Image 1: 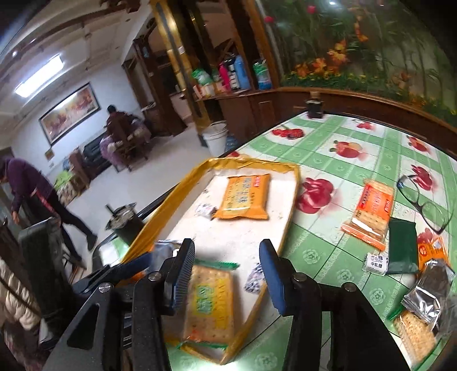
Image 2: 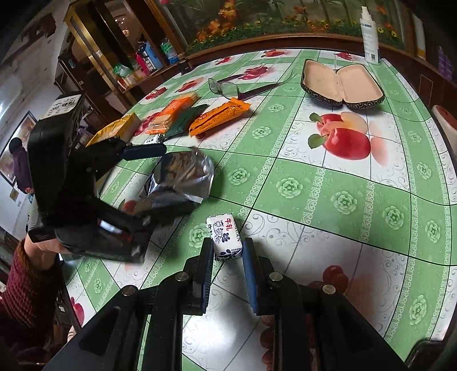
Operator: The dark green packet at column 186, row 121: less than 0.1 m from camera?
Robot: nope
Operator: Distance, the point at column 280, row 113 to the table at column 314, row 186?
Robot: 0.13 m
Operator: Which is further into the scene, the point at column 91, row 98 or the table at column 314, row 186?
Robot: the point at column 91, row 98
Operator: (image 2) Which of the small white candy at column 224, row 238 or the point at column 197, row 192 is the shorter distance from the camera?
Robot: the small white candy at column 224, row 238
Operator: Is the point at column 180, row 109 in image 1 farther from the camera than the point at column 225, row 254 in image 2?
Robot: yep
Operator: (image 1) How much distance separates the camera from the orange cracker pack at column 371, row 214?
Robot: 0.17 m
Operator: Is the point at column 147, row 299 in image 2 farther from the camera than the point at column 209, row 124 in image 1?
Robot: nope
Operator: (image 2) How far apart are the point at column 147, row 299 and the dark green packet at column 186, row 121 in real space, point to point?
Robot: 0.26 m
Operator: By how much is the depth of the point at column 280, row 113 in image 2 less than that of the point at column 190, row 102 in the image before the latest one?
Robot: 1.86 m
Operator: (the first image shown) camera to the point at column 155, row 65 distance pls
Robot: 2.71 m
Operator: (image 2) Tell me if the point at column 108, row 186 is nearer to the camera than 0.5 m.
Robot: yep
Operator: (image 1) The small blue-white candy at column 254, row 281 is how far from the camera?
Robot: 0.17 m
